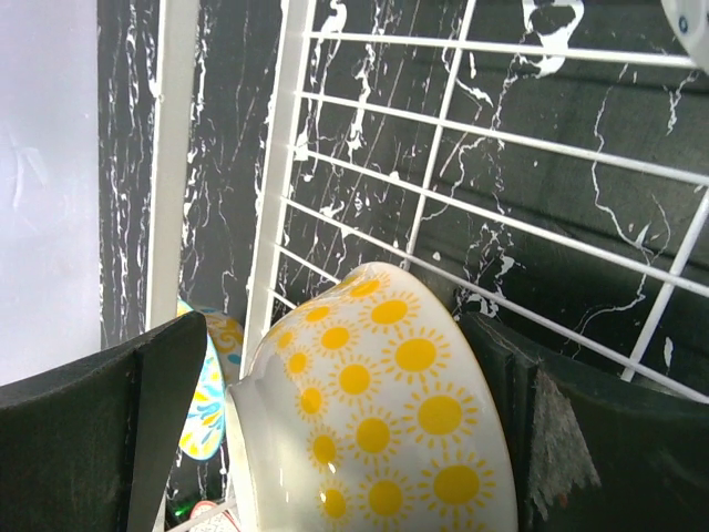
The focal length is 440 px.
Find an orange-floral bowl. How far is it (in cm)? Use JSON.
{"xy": [362, 421], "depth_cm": 10.0}
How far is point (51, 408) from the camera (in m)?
0.071
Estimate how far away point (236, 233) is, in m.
0.349
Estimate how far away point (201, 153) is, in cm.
37.6
